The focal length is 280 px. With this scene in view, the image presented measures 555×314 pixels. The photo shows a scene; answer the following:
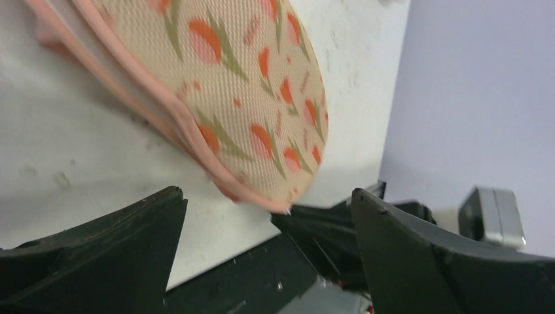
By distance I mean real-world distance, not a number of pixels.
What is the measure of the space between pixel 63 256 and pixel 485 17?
80.5 centimetres

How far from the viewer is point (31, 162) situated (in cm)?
14.8

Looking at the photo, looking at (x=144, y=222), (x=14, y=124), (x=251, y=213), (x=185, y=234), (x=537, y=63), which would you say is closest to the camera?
(x=144, y=222)

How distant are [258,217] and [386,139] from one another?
21.04 inches

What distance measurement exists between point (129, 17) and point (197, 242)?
192 millimetres

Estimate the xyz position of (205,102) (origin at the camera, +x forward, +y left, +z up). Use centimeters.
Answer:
(16.7, 4.2, 3.4)

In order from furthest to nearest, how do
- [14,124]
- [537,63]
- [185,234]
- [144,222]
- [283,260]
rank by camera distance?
[537,63], [283,260], [185,234], [14,124], [144,222]

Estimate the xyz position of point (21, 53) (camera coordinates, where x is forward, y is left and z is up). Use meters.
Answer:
(0.137, 0.124, 0.052)

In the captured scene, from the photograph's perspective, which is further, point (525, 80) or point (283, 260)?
point (525, 80)

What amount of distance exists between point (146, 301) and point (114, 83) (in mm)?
103

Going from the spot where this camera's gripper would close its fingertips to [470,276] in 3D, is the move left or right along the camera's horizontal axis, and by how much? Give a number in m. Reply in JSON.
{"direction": "right", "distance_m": 0.044}

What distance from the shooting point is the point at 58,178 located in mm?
160

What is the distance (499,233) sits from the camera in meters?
0.18

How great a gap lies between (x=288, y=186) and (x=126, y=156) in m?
0.12

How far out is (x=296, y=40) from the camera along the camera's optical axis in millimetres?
244

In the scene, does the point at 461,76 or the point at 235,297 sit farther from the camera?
the point at 461,76

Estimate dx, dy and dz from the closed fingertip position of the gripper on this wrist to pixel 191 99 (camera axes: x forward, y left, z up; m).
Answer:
(0.010, 0.043, 0.052)

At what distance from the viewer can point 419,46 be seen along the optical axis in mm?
681

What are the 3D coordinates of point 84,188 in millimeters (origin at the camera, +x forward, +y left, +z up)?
(172, 117, -17)

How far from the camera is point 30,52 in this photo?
0.14 m

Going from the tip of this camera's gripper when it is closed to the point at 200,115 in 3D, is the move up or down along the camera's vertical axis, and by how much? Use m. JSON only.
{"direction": "up", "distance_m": 0.043}

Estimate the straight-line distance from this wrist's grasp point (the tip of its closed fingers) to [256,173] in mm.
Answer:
54

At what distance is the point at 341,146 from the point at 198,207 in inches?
11.83

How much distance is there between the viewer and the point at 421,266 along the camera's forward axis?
7.5 centimetres

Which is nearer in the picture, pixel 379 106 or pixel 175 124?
pixel 175 124

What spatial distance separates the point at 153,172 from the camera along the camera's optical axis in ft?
0.68

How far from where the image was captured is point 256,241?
33.7 cm
